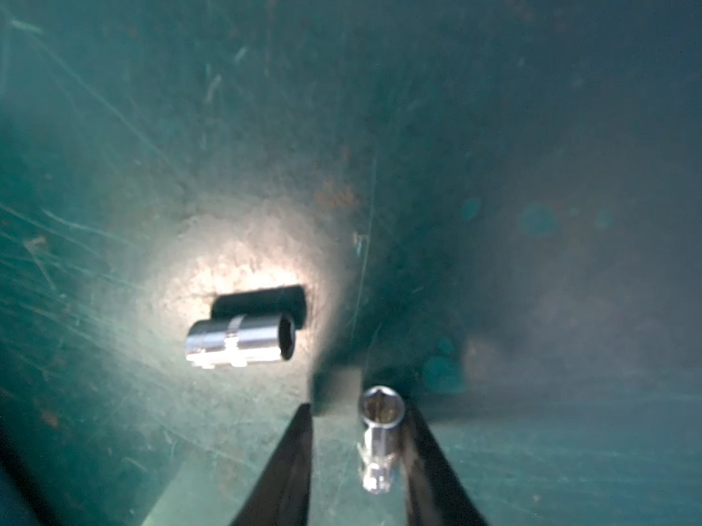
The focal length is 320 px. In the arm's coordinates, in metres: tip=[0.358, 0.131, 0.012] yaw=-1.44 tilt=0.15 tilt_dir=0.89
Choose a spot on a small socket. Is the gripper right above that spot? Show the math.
Small socket: pixel (380, 435)
Spot straight below the gripper: (352, 425)
Error right in the picture ≈ 0.008 m
Error up in the picture ≈ 0.009 m (measured in the arm's xy plane; from this camera angle, the point appears below the landing spot)
Picture right, in the arm's axes = (cos(yaw), sin(yaw)) = (cos(-1.44), sin(-1.44)) = (0.130, -0.991)
Picture up, in the arm's axes = (-sin(yaw), cos(yaw)) = (0.991, 0.130)
Move = error right × picture right + error up × picture up = 0.008 × (0.130, -0.991) + 0.009 × (0.991, 0.130) = (0.010, -0.007) m
Goal = tip + move = (0.358, 0.131) + (0.010, -0.007) = (0.368, 0.124) m
Length of the move = √(0.010² + (-0.007)²) = 0.012 m
Lined up (within 0.02 m)? 0.012 < 0.02, so yes
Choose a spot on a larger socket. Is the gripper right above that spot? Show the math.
Larger socket: pixel (241, 344)
Spot straight below the gripper: (352, 425)
Error right in the picture ≈ -0.027 m
Error up in the picture ≈ 0.033 m
Picture right, in the arm's axes = (cos(yaw), sin(yaw)) = (cos(-1.44), sin(-1.44)) = (0.130, -0.991)
Picture up, in the arm's axes = (-sin(yaw), cos(yaw)) = (0.991, 0.130)
Move = error right × picture right + error up × picture up = -0.027 × (0.130, -0.991) + 0.033 × (0.991, 0.130) = (0.029, 0.031) m
Goal = tip + move = (0.358, 0.131) + (0.029, 0.031) = (0.387, 0.162) m
Length of the move = √(0.029² + 0.031²) = 0.042 m
Lined up (within 0.02 m)? 0.042 ≥ 0.02, so no
